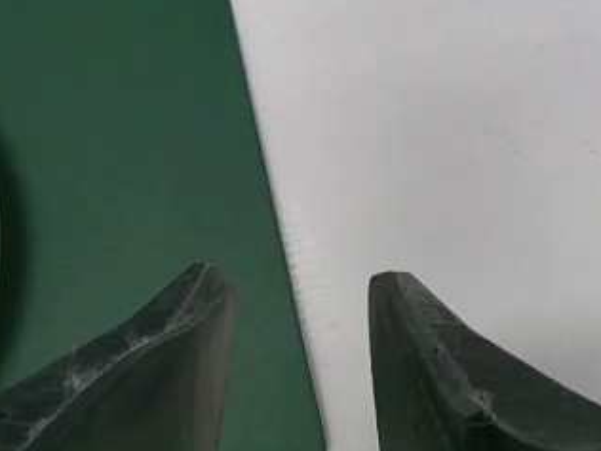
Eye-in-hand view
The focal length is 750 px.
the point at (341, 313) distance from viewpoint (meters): 0.32
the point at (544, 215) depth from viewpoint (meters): 0.33
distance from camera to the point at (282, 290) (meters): 0.32
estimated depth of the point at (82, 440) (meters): 0.06
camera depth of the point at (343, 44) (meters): 0.34
